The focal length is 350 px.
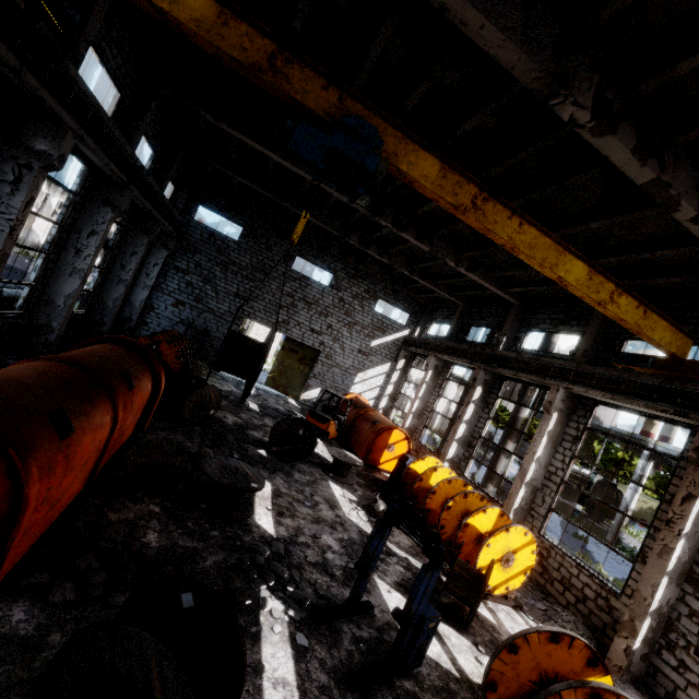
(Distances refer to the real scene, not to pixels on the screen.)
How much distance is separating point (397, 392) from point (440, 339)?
5178 millimetres

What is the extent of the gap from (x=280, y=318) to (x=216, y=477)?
16.1m

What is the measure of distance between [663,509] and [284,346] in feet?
68.0

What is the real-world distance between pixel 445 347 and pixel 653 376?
1082 centimetres

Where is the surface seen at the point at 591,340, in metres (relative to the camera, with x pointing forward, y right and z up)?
(12.91, 8.93, 0.34)

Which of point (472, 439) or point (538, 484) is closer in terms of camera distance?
point (538, 484)

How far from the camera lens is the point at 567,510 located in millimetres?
29359

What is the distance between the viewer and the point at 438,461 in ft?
44.8

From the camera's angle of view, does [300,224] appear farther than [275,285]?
No

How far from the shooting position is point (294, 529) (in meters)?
8.56

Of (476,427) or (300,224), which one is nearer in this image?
(300,224)

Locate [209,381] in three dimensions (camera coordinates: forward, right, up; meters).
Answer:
(15.76, -6.33, -1.45)

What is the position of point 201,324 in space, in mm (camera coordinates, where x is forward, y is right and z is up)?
(21656, -9170, 1523)

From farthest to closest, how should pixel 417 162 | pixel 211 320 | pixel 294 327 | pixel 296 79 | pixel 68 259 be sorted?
pixel 294 327
pixel 211 320
pixel 68 259
pixel 417 162
pixel 296 79

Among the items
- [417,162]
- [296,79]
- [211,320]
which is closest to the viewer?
[296,79]

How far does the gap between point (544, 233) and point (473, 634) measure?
9.01 metres

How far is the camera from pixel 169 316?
69.2ft

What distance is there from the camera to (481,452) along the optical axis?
47.8m

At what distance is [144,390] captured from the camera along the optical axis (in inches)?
346

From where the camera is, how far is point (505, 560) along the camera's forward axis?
9250mm

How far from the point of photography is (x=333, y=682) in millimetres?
5086

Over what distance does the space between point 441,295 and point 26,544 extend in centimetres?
2135

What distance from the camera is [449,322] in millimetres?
23016
